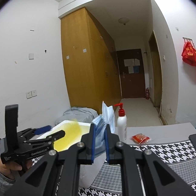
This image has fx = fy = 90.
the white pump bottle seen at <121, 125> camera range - 0.354 m.
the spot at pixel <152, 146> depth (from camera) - 0.323 m.
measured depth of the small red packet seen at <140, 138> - 0.366 m.
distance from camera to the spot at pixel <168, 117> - 1.299 m.
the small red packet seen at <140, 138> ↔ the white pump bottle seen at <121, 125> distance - 0.128 m.
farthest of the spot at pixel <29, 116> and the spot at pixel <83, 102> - The spot at pixel <83, 102>.
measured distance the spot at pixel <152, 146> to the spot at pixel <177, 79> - 1.146 m.
